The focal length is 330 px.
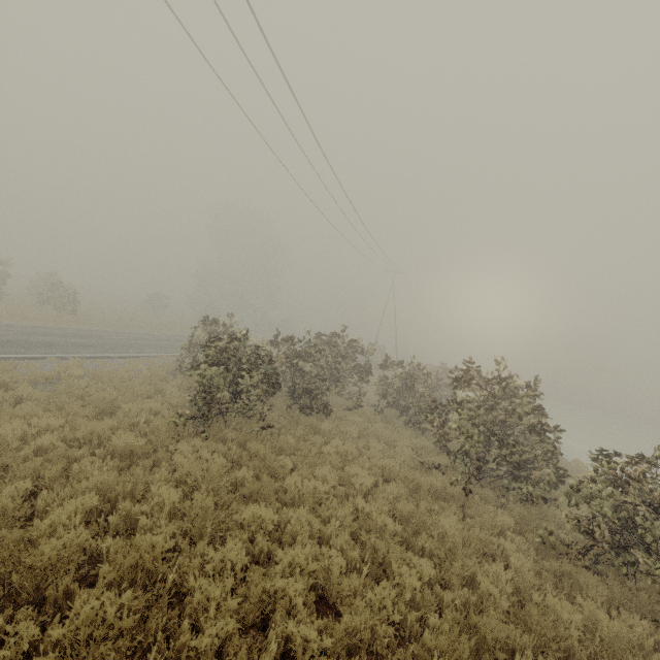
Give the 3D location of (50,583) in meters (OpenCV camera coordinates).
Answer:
(-3.20, 2.89, 3.77)

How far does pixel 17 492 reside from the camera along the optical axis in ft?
15.8

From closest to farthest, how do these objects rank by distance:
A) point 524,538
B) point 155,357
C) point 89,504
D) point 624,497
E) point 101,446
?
point 89,504 < point 624,497 < point 524,538 < point 101,446 < point 155,357

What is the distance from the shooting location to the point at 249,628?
4098mm

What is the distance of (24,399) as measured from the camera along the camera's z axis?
838cm

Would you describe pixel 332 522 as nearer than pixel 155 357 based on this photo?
Yes

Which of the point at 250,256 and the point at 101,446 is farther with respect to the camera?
the point at 250,256

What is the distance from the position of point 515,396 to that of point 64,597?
32.5 feet

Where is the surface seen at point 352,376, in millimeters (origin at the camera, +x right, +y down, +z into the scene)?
(911, 1928, 13562)

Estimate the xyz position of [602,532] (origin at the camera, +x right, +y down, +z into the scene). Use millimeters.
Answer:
(4766, 3540, 5766)

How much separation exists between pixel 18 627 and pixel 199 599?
5.50 feet

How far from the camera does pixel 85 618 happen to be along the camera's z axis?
10.5ft

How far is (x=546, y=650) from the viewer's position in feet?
14.1

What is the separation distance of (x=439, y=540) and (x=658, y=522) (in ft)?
12.2

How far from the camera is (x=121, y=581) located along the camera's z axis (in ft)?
13.7

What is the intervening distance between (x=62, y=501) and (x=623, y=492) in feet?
31.9

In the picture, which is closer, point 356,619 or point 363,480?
point 356,619

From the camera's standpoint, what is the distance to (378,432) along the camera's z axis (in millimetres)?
11922

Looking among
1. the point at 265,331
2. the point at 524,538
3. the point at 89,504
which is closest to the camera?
the point at 89,504
